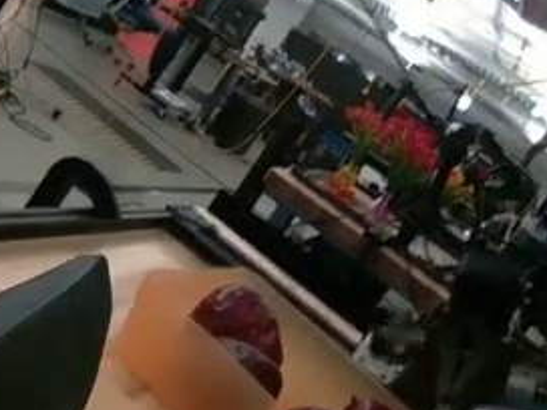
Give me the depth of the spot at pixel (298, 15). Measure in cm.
541 centimetres
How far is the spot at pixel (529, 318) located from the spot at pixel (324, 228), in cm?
126 centimetres
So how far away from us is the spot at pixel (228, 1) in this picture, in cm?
546 centimetres
